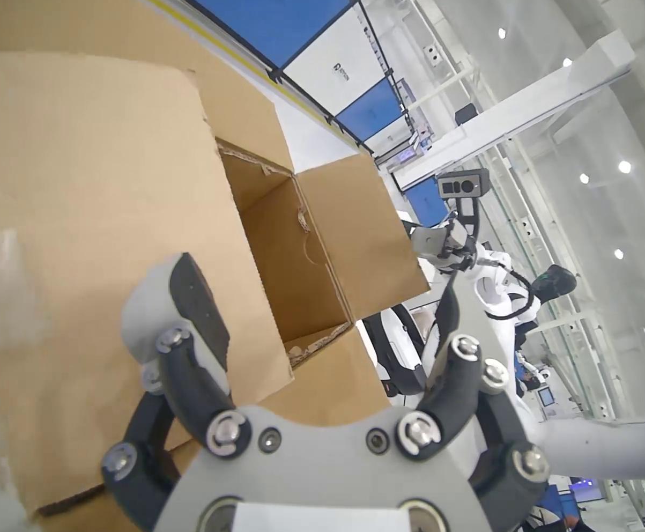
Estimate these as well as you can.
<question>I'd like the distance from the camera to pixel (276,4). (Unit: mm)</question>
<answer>1979 mm</answer>
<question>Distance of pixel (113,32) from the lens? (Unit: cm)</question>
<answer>18.1 cm</answer>
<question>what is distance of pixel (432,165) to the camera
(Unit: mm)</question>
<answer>5532 mm</answer>
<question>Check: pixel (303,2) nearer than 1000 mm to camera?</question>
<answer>No</answer>
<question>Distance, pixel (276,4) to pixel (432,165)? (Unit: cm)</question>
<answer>454.2 cm</answer>
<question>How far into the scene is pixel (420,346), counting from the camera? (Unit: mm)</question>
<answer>2097 mm</answer>
